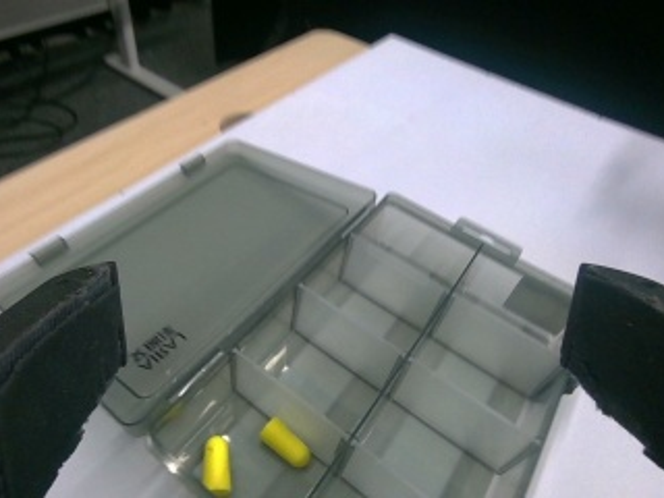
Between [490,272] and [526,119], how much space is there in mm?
251

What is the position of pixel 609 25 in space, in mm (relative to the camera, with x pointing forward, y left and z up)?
(534, -317, 256)

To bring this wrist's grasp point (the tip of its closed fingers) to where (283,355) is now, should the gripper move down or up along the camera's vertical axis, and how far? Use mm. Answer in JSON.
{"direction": "down", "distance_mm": 51}

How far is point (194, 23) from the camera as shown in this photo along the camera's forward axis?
2145 millimetres

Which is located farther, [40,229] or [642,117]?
[642,117]

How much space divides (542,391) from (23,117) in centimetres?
181.1

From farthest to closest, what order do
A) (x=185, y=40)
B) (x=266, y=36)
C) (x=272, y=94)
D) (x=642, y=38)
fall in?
(x=185, y=40), (x=266, y=36), (x=642, y=38), (x=272, y=94)

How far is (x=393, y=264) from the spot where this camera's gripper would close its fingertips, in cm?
14.3

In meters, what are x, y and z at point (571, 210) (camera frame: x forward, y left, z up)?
(0.372, -0.191, 0.031)

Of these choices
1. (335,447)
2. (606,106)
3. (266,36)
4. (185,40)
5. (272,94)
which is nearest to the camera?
(335,447)

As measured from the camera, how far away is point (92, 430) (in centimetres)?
20.6

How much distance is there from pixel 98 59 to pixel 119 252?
1921mm

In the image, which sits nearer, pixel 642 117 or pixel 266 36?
pixel 642 117

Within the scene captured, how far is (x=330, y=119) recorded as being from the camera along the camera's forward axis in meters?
0.41

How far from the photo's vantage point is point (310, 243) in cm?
30.1

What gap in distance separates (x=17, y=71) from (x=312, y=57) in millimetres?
1711

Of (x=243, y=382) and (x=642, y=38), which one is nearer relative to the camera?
(x=243, y=382)

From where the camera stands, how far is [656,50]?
0.52 meters

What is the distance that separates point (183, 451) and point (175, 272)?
0.350 feet

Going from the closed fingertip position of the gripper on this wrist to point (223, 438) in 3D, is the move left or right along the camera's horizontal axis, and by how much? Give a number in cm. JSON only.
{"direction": "left", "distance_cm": 5.2}

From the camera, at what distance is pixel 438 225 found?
28.2 centimetres

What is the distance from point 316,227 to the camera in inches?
12.30

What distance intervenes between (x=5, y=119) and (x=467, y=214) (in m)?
1.72

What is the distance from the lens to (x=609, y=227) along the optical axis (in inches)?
14.38

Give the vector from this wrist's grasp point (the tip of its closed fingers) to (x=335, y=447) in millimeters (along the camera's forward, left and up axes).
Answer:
(77, 1, -76)

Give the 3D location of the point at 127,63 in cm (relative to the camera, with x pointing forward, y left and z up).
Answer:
(176.0, 82.5, 75.0)

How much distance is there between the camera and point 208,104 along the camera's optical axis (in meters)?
0.45
